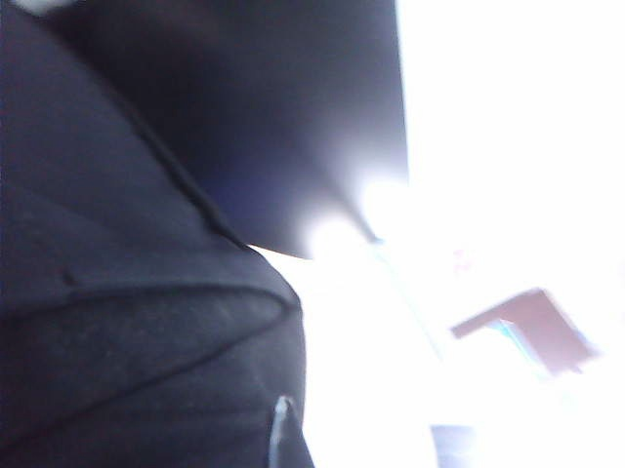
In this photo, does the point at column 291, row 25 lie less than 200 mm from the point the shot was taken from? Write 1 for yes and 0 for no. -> 0
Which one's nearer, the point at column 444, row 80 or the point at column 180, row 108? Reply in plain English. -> Pretty sure it's the point at column 180, row 108.
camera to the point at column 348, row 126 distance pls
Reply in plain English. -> 495 mm, roughly.
